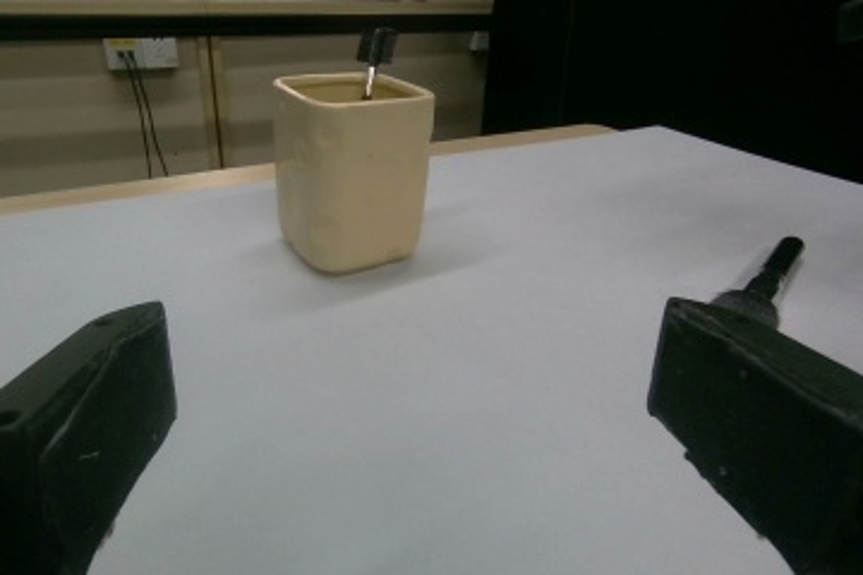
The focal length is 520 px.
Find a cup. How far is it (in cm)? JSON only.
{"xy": [351, 140], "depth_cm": 28.4}
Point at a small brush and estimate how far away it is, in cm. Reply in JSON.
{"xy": [375, 53], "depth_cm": 34.6}
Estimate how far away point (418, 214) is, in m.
0.336
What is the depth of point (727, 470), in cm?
7.2
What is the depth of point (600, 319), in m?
0.307
